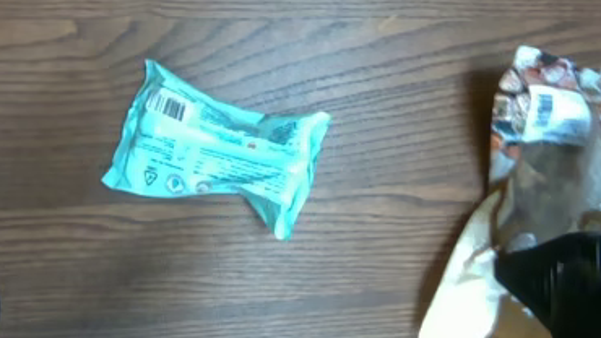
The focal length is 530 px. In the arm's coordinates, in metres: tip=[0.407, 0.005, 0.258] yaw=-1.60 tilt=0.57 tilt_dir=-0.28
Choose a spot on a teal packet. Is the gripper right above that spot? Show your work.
Teal packet: pixel (202, 147)
Going straight down, the gripper lands at: (204, 192)
Offset right in the image ≈ -0.002 m
Offset up in the image ≈ 0.028 m
Image right, in the arm's axes = (cos(yaw), sin(yaw)) = (cos(-1.60), sin(-1.60)) = (-0.029, -1.000)
Image up, in the arm's axes = (-sin(yaw), cos(yaw)) = (1.000, -0.029)
Move = offset right × image right + offset up × image up = -0.002 × (-0.029, -1.000) + 0.028 × (1.000, -0.029) = (0.028, 0.001) m
New position = tip + move = (0.407, 0.005) + (0.028, 0.001) = (0.435, 0.006) m
Distance to move = √(0.028² + 0.001²) = 0.028 m
Lined up (within 0.02 m)? 0.028 ≥ 0.02, so no
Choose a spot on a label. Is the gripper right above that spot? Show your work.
Label: pixel (559, 119)
Going straight down, the gripper lands at: (204, 192)
Offset right in the image ≈ 0.239 m
Offset up in the image ≈ 0.050 m
Image right, in the arm's axes = (cos(yaw), sin(yaw)) = (cos(-1.60), sin(-1.60)) = (-0.029, -1.000)
Image up, in the arm's axes = (-sin(yaw), cos(yaw)) = (1.000, -0.029)
Move = offset right × image right + offset up × image up = 0.239 × (-0.029, -1.000) + 0.050 × (1.000, -0.029) = (0.043, -0.240) m
New position = tip + move = (0.407, 0.005) + (0.043, -0.240) = (0.450, -0.235) m
Distance to move = √(0.043² + (-0.240)²) = 0.244 m
Lined up (within 0.02 m)? 0.244 ≥ 0.02, so no
